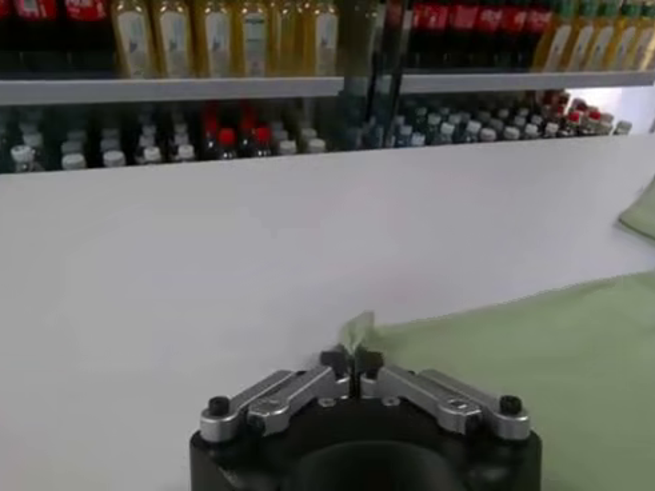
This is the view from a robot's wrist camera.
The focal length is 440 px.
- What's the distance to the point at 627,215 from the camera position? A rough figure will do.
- 0.38m
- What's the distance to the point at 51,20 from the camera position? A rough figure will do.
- 0.72m
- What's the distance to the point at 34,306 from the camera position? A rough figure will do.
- 0.23m
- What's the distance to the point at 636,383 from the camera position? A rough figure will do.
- 0.23m
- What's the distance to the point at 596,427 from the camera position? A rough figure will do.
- 0.21m
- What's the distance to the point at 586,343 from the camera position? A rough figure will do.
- 0.25m
